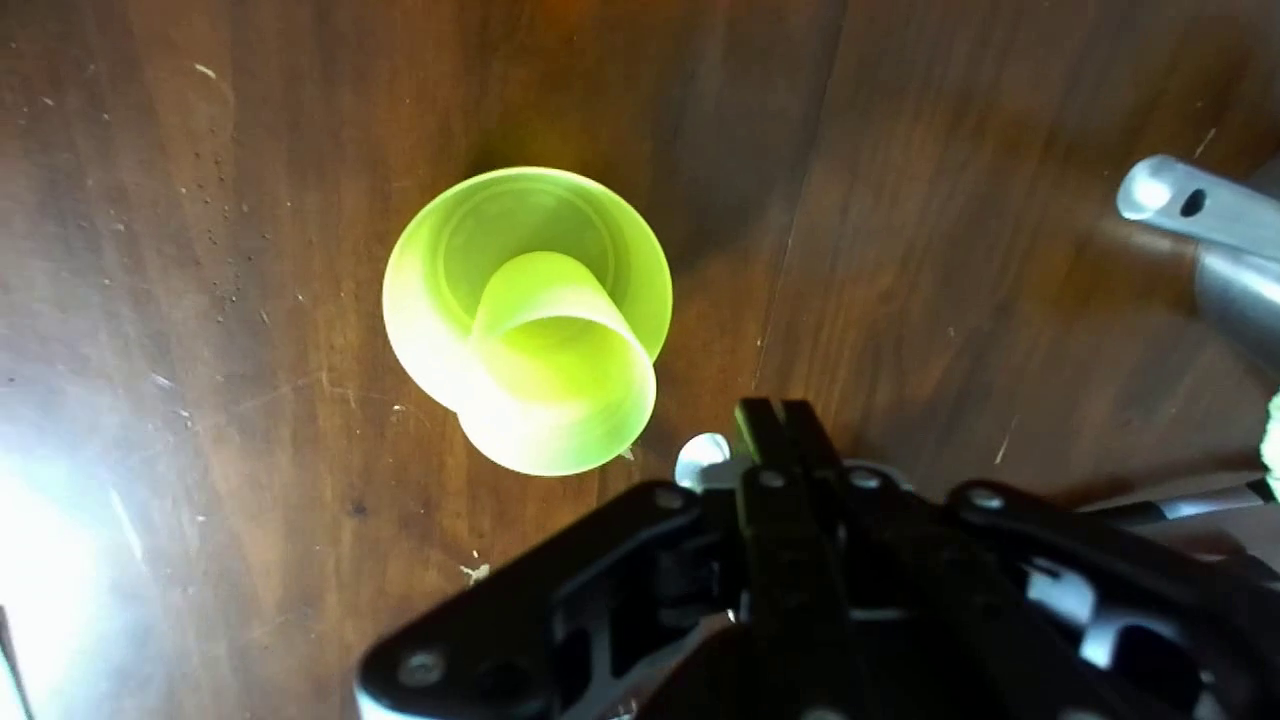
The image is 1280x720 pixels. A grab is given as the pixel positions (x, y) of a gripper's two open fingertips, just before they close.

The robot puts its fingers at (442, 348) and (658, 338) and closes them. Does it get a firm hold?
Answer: Yes

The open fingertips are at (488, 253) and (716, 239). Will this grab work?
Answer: No

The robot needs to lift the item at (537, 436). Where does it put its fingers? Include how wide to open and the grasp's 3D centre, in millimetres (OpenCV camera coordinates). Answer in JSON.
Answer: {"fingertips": [[445, 380], [658, 346]], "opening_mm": 90, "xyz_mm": [-38, -1, 308]}

